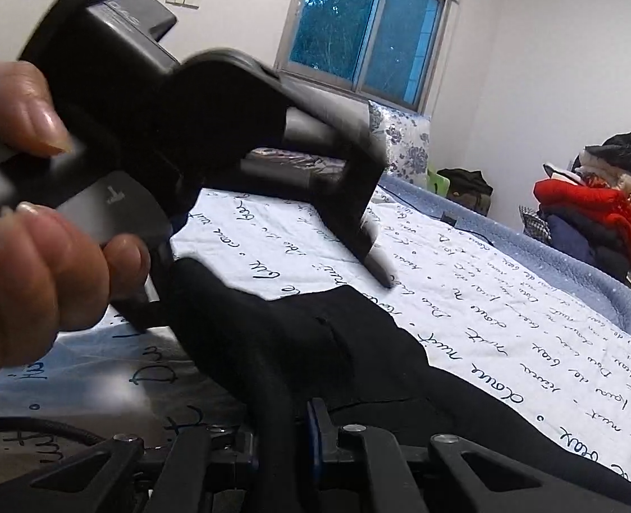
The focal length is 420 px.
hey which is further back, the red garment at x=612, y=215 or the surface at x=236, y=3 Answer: the surface at x=236, y=3
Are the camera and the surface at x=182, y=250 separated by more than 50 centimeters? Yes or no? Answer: no
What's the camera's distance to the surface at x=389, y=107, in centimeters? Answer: 242.7 centimeters
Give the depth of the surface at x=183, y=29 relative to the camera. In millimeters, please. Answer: 1846 millimeters
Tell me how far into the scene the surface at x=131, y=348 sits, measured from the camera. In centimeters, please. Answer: 21.6 centimeters
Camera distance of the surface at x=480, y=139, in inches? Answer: 113.3 inches
